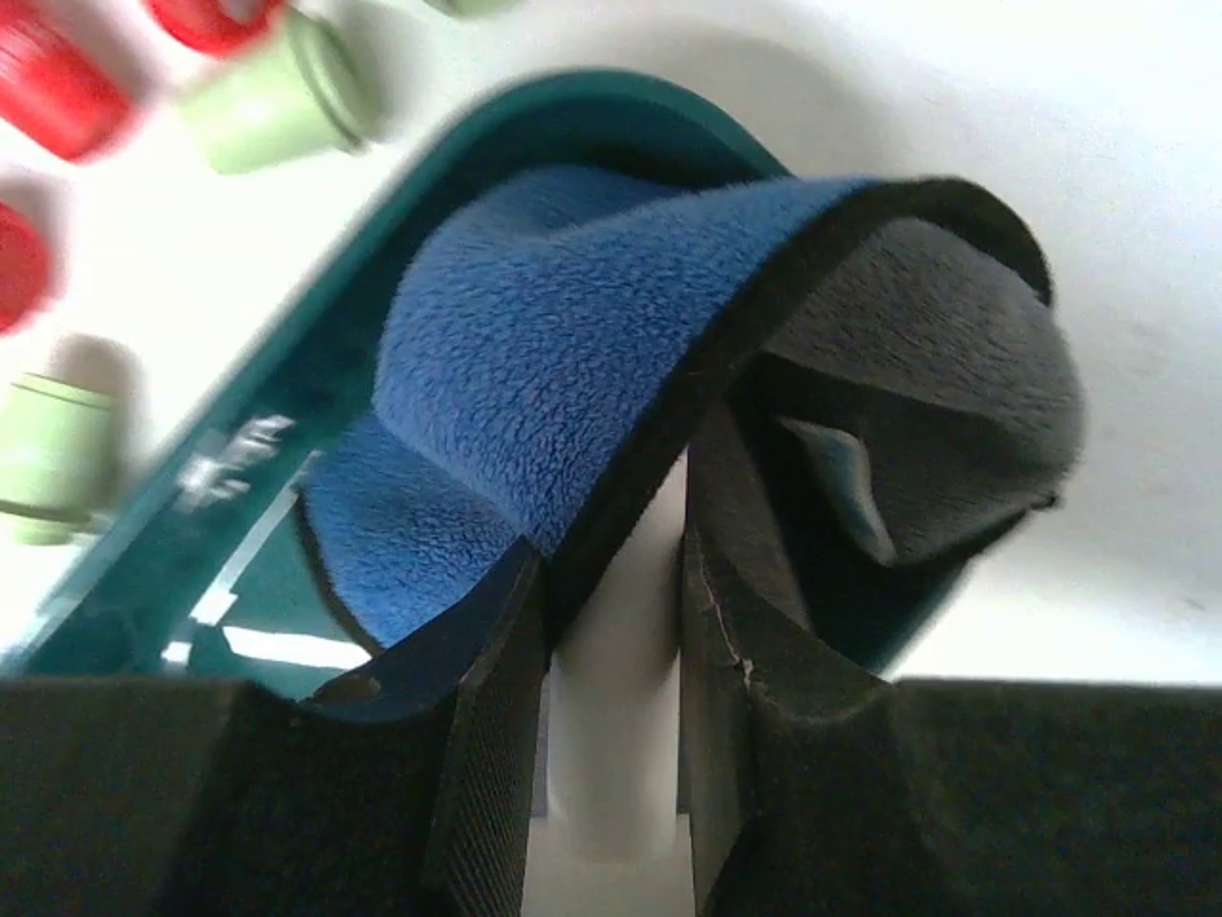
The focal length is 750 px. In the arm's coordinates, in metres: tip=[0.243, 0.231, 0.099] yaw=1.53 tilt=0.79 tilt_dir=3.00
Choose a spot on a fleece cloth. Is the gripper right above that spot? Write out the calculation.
Fleece cloth: pixel (554, 314)
Spot straight below the gripper: (588, 554)
Offset right in the image: about -0.007 m
Offset up in the image: about 0.044 m
Image right, in the arm's axes = (cos(yaw), sin(yaw)) = (cos(1.53), sin(1.53)) = (0.041, 0.999)
Image up, in the arm's axes = (-sin(yaw), cos(yaw)) = (-0.999, 0.041)
Move = offset right * image right + offset up * image up = -0.007 * (0.041, 0.999) + 0.044 * (-0.999, 0.041) = (-0.044, -0.005) m
Goal = tip + move = (0.243, 0.231) + (-0.044, -0.005) = (0.199, 0.226) m
Length of the move = sqrt((-0.044)^2 + (-0.005)^2) = 0.044 m
Lined up (within 0.02 m)? 0.044 >= 0.02, so no
